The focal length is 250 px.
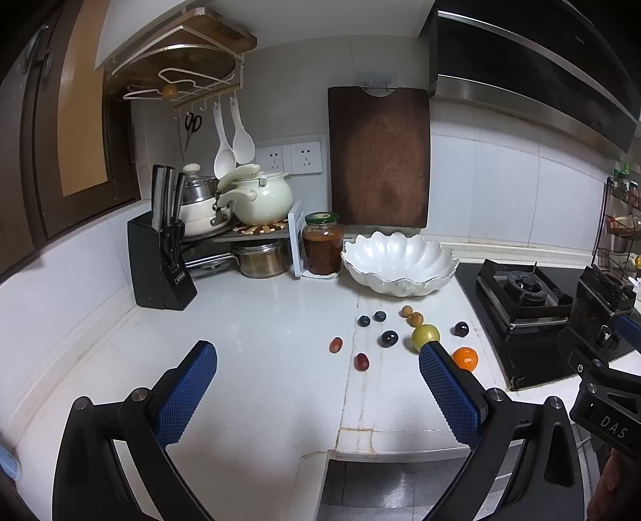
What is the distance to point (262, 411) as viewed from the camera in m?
0.292

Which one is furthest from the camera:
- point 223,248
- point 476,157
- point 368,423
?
point 223,248

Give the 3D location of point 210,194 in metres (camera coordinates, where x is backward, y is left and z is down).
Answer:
(-0.587, 0.282, -0.206)

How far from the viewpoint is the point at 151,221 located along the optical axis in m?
0.442

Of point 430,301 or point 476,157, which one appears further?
point 476,157

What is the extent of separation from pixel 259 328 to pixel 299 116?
560 millimetres

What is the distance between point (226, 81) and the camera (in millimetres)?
458

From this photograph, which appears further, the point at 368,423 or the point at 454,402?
the point at 368,423

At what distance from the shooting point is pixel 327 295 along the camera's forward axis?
546 millimetres

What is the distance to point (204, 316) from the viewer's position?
1.643 feet

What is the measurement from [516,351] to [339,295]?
390mm

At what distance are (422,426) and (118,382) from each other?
1.658 ft

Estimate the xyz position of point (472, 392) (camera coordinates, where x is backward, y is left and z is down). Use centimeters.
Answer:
(-6.5, -5.3, 4.2)

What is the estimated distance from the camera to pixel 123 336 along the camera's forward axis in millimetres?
427

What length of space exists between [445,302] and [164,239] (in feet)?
2.005

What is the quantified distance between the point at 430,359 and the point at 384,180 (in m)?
0.595

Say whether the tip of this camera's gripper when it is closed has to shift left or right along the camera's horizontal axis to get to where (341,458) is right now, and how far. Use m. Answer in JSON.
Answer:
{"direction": "right", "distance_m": 0.029}

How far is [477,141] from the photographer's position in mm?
510

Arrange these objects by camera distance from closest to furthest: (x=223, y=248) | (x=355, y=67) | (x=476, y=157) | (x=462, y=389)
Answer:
(x=462, y=389)
(x=355, y=67)
(x=476, y=157)
(x=223, y=248)

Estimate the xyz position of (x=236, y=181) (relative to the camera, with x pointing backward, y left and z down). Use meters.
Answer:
(-0.555, 0.199, -0.222)

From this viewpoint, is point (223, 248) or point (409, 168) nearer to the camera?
point (409, 168)

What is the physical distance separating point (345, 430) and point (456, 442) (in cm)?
14.7

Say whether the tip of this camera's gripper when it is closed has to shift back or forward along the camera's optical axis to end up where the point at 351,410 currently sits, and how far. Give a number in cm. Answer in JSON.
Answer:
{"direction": "forward", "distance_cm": 15.7}

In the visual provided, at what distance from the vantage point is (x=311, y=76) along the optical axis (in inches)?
20.49

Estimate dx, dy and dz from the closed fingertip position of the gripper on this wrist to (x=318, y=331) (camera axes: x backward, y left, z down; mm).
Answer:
(-311, -3, 74)

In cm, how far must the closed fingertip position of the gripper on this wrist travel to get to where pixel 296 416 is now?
22.2

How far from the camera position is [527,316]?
0.353 m
